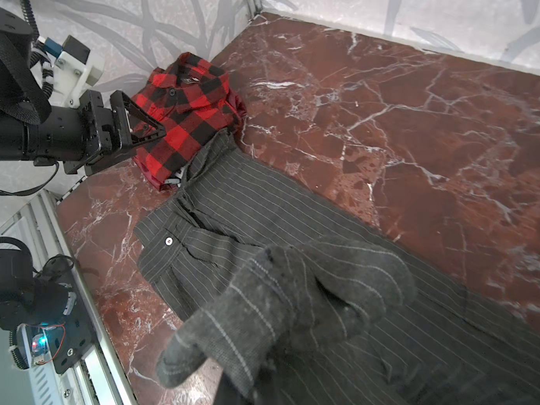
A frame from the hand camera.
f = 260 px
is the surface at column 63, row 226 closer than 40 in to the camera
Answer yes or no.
yes
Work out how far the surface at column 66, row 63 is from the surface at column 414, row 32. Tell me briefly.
Approximately 23.2 in.
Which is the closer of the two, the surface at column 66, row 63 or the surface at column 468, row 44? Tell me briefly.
The surface at column 66, row 63.
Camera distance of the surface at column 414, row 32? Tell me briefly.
Around 20.9 in.
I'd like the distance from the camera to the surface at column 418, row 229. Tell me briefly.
14.4 in from the camera.
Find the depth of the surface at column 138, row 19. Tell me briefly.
22.4 in.
